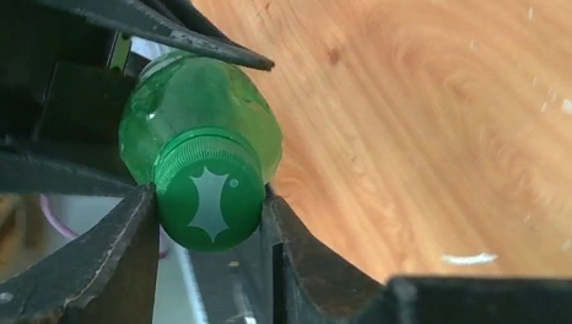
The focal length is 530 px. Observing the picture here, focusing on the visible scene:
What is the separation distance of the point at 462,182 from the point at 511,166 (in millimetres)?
31

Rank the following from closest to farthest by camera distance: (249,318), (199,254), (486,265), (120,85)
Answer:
(120,85) < (486,265) < (249,318) < (199,254)

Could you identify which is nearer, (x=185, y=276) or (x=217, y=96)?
(x=217, y=96)

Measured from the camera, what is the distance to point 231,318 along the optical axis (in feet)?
1.527

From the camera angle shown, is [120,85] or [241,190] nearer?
[241,190]

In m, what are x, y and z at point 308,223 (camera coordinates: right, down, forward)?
(0.017, 0.050, 0.436)

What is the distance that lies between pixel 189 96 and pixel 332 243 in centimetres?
26.4

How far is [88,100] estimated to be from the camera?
0.242 metres

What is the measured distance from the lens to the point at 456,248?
0.344 meters

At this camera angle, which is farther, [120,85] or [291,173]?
[291,173]

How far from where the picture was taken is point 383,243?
1.251 ft

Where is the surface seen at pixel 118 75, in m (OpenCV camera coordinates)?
(-0.083, -0.043, 0.251)

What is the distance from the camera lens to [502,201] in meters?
0.332

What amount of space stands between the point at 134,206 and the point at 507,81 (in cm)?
29.1

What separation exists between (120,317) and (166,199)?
4.2 cm

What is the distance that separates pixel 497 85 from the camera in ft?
1.154

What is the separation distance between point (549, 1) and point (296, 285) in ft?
1.076

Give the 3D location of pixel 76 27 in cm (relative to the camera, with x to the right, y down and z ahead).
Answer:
(-9.5, -6.1, 22.7)

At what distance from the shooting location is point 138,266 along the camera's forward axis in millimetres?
111

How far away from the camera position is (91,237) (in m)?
0.102

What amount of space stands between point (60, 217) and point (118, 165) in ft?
2.056

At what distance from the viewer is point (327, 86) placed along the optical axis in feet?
1.510

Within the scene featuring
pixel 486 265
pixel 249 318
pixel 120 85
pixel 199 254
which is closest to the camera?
pixel 120 85
